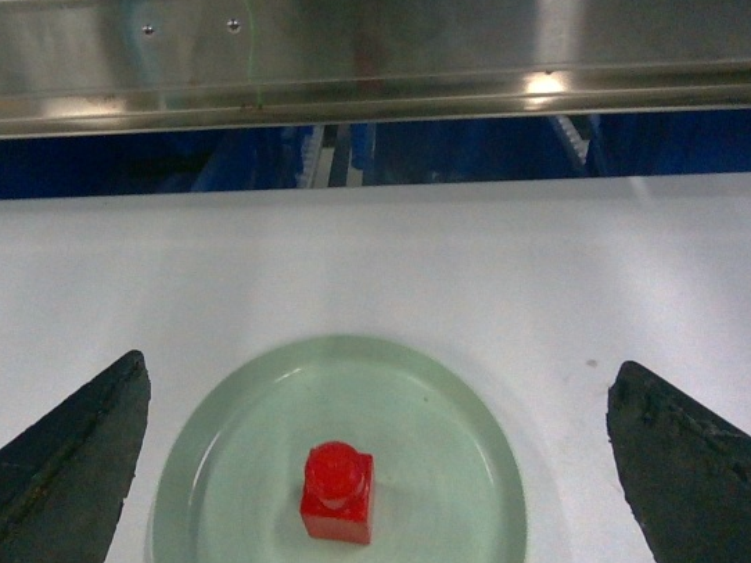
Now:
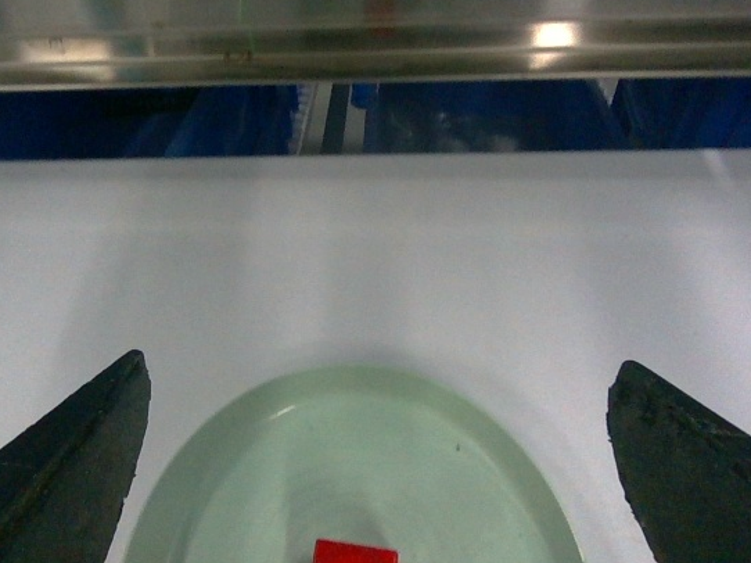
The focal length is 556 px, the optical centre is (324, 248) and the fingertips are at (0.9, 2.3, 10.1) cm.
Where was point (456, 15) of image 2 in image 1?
[434, 71]
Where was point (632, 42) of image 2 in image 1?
[596, 88]
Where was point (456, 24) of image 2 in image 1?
[434, 77]
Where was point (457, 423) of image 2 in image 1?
[427, 380]
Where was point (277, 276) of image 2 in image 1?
[285, 276]
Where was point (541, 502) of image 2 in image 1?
[491, 437]
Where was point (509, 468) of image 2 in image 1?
[466, 410]
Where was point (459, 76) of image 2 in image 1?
[435, 117]
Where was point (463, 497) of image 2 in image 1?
[429, 434]
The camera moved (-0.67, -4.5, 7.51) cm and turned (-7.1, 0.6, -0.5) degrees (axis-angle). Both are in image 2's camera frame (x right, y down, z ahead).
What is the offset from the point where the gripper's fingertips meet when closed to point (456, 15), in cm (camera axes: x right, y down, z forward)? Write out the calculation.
In image 1: (434, 71)
Lens distortion: small
With the camera's turn undone = (434, 71) rotated by (7.1, -0.6, 0.5) degrees = (435, -7)
Shift in y = -7 - 15 = -22 px
Pixels from centre = -7 - 248 = -255 px
Depth = (focal length * move down - pixels from centre * move ahead) / shift = (556 * (-4.5) - (-255) * 7.51) / (-22) = (-2502 - (-1915.05)) / (-22) = -586.95 / (-22) = 26.7 cm
Right of the camera = (x - centre x) * depth / focal length = (456 - 324) * 26.7 / 556 = 6.3 cm
Down from the camera = (y - centre y) * depth / focal length = (15 - 248) * 26.7 / 556 = -11.2 cm
Offset = (right, down, depth) - fingertips = (6.3, -11.2, 26.7) - (0.9, 2.3, 10.1) = (5.4, -13.5, 16.6) cm
Between the fingers? no
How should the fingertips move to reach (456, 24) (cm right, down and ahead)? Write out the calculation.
In image 1: (434, 77)
Lens distortion: small
With the camera's turn undone = (434, 77) rotated by (7.1, -0.6, 0.5) degrees = (435, 0)
Shift in y = 0 - 24 = -24 px
Pixels from centre = 0 - 248 = -248 px
Depth = (focal length * move down - pixels from centre * move ahead) / shift = (556 * (-4.5) - (-248) * 7.51) / (-24) = (-2502 - (-1862.48)) / (-24) = -639.52 / (-24) = 26.6 cm
Right of the camera: about 6.4 cm
Down from the camera: about -10.9 cm
Offset = (right, down, depth) - fingertips = (6.4, -10.9, 26.6) - (0.9, 2.3, 10.1) = (5.5, -13.2, 16.5) cm
Between the fingers? no
